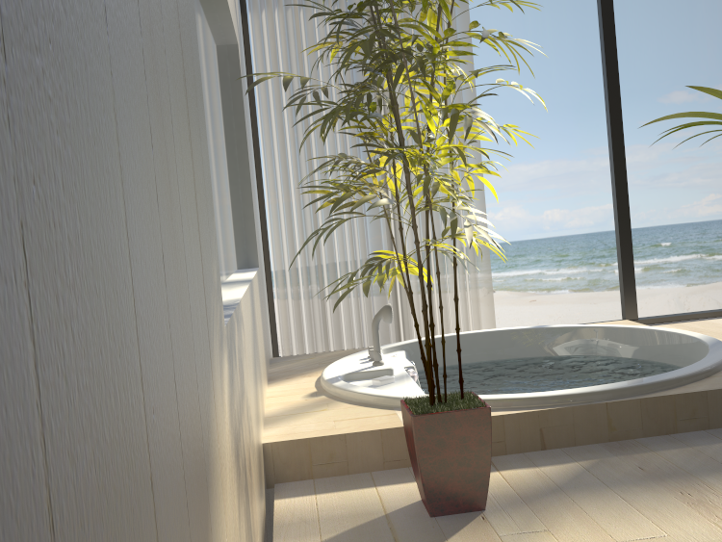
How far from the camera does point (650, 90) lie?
14.8 m

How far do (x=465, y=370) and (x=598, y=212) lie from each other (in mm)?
11805

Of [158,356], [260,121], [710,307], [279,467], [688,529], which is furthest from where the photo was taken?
[710,307]

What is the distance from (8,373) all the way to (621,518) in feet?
6.23

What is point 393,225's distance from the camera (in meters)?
4.67

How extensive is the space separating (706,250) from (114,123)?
15.5 meters

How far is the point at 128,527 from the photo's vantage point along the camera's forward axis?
57cm

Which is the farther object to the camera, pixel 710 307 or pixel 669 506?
pixel 710 307

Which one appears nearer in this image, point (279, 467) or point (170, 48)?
point (170, 48)

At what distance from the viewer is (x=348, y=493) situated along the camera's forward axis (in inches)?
94.4

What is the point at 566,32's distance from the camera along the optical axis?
48.8ft

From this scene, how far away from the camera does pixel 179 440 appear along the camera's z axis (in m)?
0.84

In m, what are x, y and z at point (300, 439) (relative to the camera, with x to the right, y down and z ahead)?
(-0.18, 0.50, 2.55)

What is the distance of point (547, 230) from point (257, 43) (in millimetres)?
11323

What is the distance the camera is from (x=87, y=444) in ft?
1.57

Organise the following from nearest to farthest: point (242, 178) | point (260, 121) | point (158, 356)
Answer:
1. point (158, 356)
2. point (242, 178)
3. point (260, 121)

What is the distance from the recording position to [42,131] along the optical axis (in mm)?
442

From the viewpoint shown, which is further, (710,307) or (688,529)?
(710,307)

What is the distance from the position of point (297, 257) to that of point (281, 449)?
2132mm

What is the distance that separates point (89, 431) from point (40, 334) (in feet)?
0.32

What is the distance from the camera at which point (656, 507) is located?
2056 millimetres

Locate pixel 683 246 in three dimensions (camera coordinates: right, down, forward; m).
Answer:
(5.69, -0.42, 14.86)

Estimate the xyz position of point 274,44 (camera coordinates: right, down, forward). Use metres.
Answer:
(-0.46, -1.20, 4.52)
